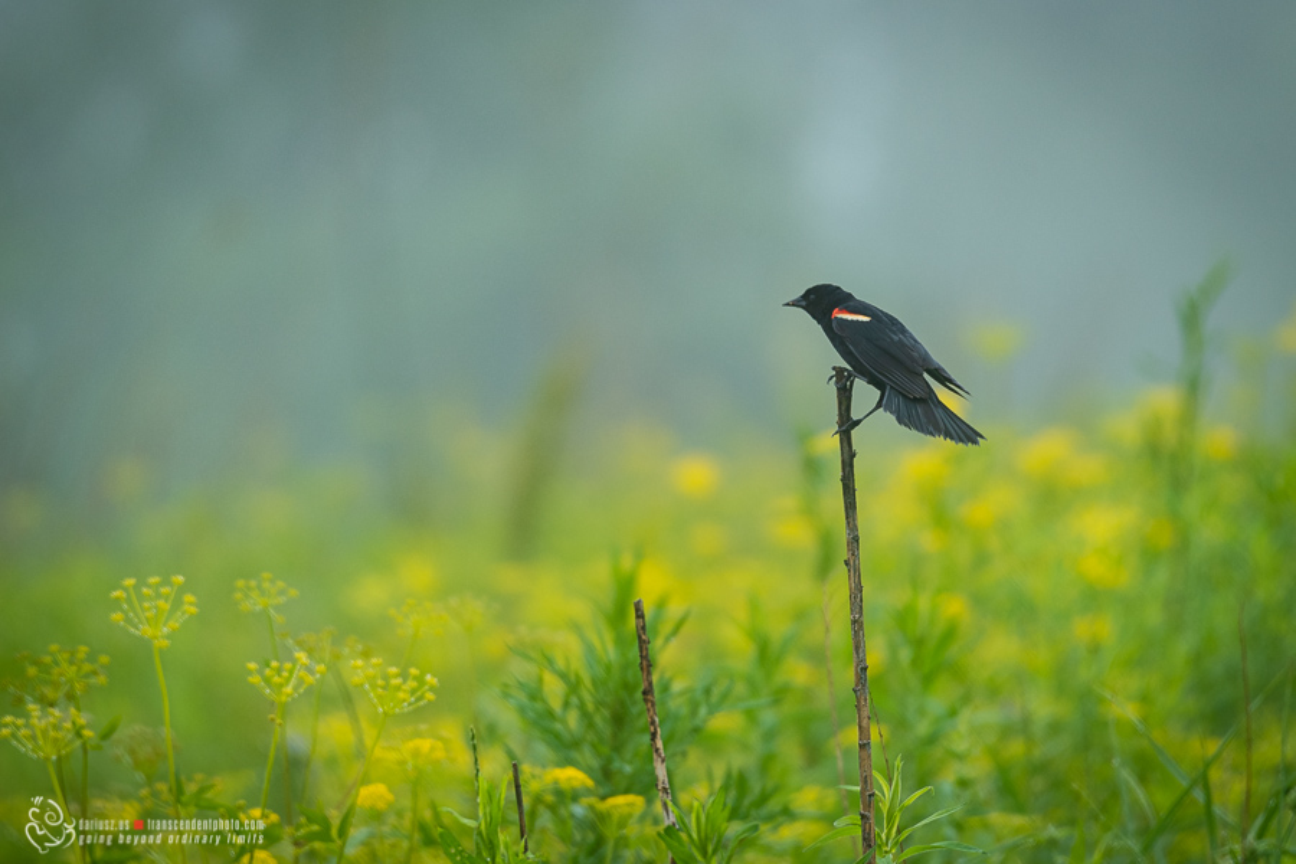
Actual length of the black bird located at (887, 363), please. Round it.
0.22m
Whats the length of the dry twig perch located at (653, 719)
Round it.
0.20m
What is the distance between the camera and the black bird located at (887, 363)? Round it.
0.92m
Compute the depth of the dry twig perch located at (653, 719) in camera coordinates. Round it.
0.83m
